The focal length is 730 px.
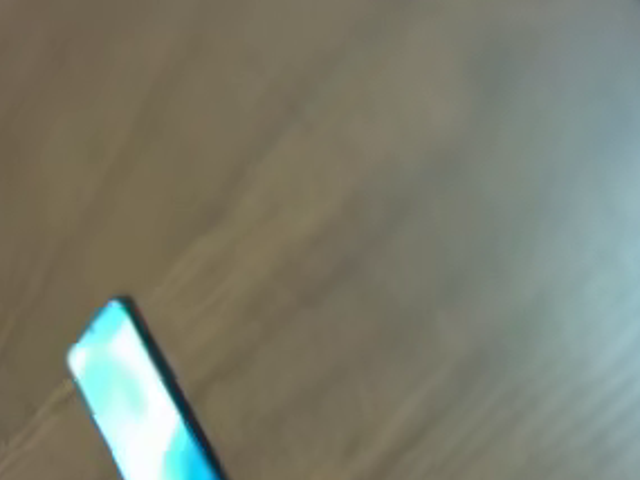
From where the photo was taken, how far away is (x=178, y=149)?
1.572 feet

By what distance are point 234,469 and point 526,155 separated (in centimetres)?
25.0

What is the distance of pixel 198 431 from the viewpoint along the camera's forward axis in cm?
45.3

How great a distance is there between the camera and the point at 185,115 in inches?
18.83

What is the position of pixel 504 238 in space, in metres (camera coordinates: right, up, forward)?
(0.089, 0.000, 0.348)

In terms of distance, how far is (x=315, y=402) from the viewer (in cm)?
40.4

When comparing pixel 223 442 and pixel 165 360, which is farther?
pixel 165 360

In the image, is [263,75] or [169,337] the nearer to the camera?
[263,75]

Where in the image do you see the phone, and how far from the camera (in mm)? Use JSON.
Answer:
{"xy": [149, 427], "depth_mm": 473}

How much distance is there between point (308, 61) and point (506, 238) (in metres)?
0.158

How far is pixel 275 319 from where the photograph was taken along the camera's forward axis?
42.5 cm

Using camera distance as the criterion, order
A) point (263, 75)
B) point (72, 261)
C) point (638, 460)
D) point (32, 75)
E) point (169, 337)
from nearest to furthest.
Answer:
point (638, 460) < point (263, 75) < point (169, 337) < point (72, 261) < point (32, 75)

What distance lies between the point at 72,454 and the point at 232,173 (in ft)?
0.788

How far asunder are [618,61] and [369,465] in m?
0.235

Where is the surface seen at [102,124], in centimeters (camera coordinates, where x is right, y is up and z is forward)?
(-15.2, 8.1, 52.6)

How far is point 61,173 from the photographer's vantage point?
1.798ft

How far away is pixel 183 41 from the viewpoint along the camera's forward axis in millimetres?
483

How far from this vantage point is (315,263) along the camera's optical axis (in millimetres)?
411
